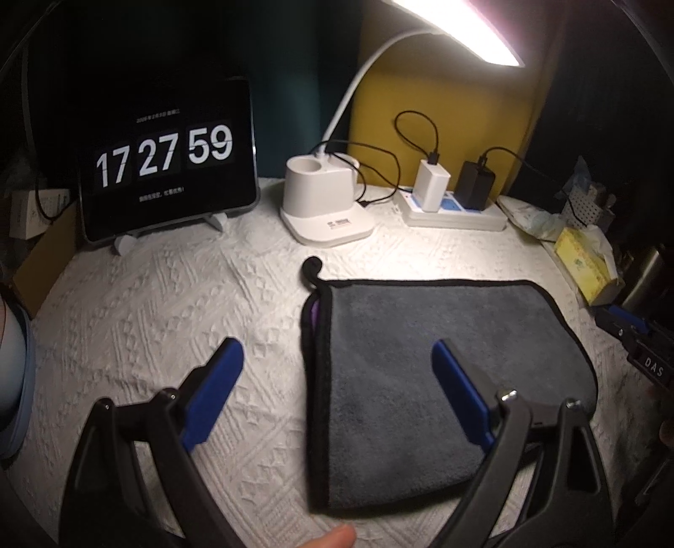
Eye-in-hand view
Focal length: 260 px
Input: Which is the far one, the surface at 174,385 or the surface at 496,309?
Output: The surface at 496,309 lies farther out.
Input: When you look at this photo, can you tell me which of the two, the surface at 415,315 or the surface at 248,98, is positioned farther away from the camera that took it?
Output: Looks like the surface at 248,98.
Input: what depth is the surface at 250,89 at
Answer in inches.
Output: Looks like 10.3 inches.
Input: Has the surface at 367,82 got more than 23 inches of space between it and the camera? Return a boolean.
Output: false
